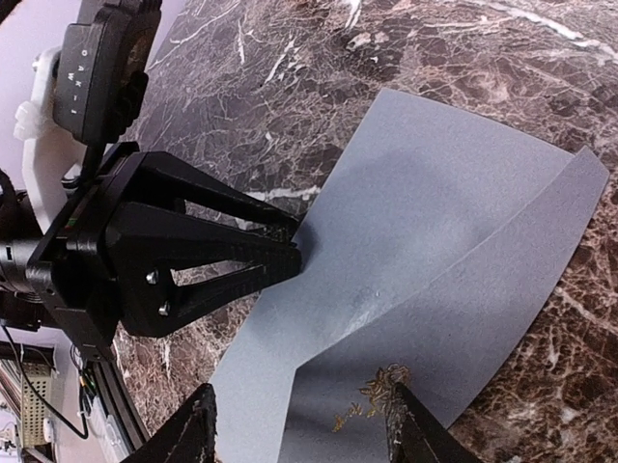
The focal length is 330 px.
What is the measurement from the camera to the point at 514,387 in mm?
86

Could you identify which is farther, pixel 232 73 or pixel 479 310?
pixel 232 73

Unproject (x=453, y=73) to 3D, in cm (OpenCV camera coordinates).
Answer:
(6.9, -7.1, 12.7)

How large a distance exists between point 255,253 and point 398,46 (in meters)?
0.128

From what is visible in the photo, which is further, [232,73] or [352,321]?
[232,73]

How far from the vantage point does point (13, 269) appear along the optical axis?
0.117m

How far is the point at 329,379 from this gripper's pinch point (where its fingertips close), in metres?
0.039

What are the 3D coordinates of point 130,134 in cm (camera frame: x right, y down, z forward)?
(-25.6, -14.8, 44.2)

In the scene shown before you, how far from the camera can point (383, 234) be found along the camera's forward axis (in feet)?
0.432

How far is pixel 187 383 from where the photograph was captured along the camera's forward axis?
0.201m

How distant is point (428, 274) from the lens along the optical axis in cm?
11.4

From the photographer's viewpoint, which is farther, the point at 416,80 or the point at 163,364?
the point at 163,364

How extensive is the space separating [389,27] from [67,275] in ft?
0.644

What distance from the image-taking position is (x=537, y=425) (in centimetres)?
7.6

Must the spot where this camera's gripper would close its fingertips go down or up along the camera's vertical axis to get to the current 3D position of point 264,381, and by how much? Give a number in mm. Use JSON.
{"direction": "down", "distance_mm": 23}

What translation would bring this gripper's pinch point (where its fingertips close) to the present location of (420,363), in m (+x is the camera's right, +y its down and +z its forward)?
(0.043, -0.005, 0.014)

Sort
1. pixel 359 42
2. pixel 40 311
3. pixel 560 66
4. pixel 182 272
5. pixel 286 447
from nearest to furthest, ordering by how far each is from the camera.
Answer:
1. pixel 560 66
2. pixel 286 447
3. pixel 359 42
4. pixel 182 272
5. pixel 40 311

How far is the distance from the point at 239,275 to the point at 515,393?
0.120m

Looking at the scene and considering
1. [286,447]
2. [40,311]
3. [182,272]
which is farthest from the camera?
[40,311]

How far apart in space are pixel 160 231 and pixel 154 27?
0.078 metres

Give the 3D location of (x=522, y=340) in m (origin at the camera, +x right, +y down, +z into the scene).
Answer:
(0.074, 0.036, 0.088)

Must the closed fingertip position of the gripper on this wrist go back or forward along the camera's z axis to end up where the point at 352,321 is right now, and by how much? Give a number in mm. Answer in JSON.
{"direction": "forward", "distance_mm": 37}

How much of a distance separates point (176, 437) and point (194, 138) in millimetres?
257

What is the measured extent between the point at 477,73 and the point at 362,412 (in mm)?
150

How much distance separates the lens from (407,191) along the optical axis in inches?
5.09

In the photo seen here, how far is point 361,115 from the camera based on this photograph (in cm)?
15.7

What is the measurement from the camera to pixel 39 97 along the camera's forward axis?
0.079 m
